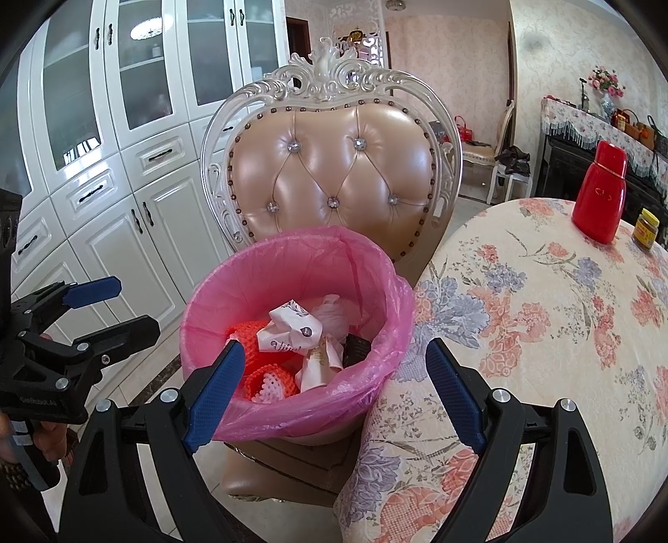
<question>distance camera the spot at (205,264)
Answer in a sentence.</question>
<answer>The spot at (205,264) sits 52.6 inches from the camera.</answer>
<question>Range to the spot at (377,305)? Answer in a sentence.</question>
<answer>Looking through the camera, the spot at (377,305) is about 12.5 inches away.</answer>
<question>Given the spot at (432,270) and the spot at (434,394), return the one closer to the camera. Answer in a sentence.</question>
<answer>Of the spot at (432,270) and the spot at (434,394), the one in front from the camera's view is the spot at (434,394).</answer>
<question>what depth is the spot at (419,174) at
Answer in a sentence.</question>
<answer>The spot at (419,174) appears at a camera distance of 18.3 inches.</answer>
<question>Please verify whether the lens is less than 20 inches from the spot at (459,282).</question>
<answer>yes</answer>
